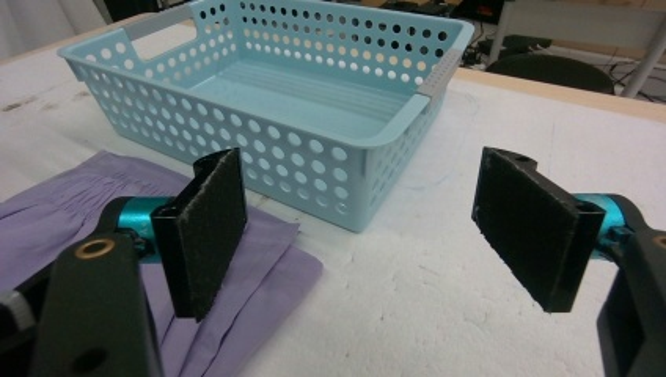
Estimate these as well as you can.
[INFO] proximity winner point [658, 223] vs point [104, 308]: point [104, 308]
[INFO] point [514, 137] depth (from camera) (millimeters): 313
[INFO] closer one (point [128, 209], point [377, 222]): point [128, 209]
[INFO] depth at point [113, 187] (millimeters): 236
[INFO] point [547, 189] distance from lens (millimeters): 81
